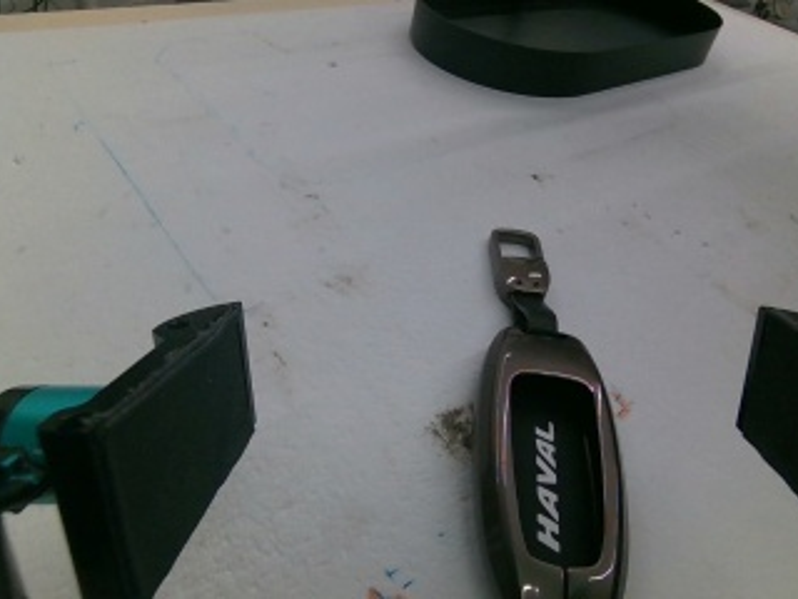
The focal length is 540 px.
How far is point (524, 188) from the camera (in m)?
0.275
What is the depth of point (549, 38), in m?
0.447
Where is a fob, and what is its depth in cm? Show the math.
Position in the image: (544, 438)
Edges: (476, 423), (610, 408)
Apparent size = sqrt((610 - 476)**2 + (423 - 408)**2) = 135 px
True size ~ 4.1 cm
Distance from the camera = focal length * true size / apparent size = 540 * 4.1 / 135 = 16.4 cm
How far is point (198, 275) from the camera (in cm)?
19.8
